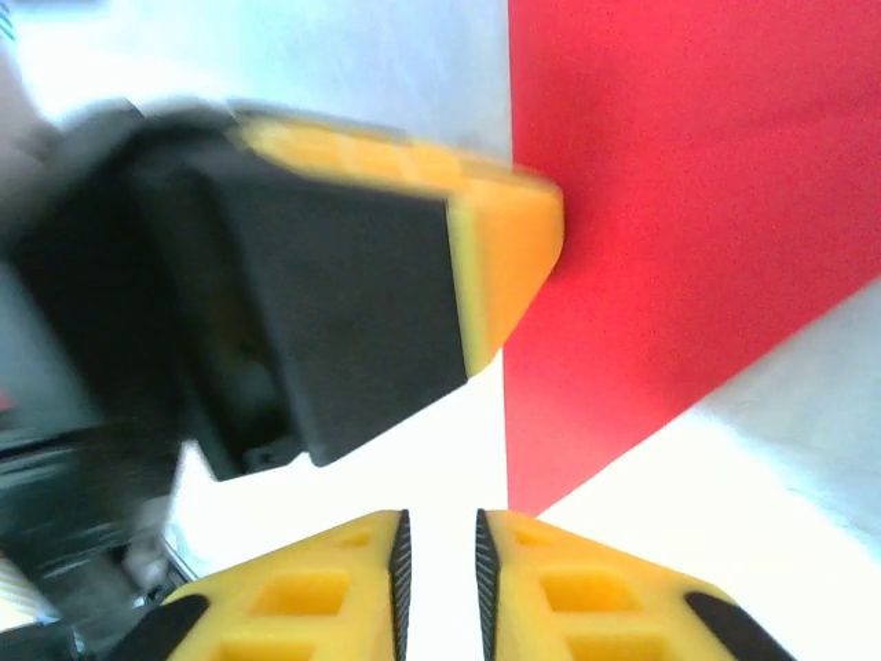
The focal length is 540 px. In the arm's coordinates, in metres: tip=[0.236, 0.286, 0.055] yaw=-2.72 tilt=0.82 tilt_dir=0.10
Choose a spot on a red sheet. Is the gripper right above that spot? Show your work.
Red sheet: pixel (705, 131)
Spot straight below the gripper: (592, 448)
Error right in the picture ≈ 0.020 m
Error up in the picture ≈ 0.068 m
Picture right, in the arm's axes = (cos(yaw), sin(yaw)) = (cos(-2.72), sin(-2.72)) = (-0.912, -0.409)
Picture up, in the arm's axes = (-sin(yaw), cos(yaw)) = (0.409, -0.912)
Move = error right * picture right + error up * picture up = 0.020 * (-0.912, -0.409) + 0.068 * (0.409, -0.912) = (0.010, -0.070) m
Goal = tip + move = (0.236, 0.286) + (0.010, -0.070) = (0.246, 0.216) m
Length of the move = sqrt(0.010^2 + (-0.070)^2) = 0.071 m
Lined up (within 0.02 m)? 0.071 >= 0.02, so no
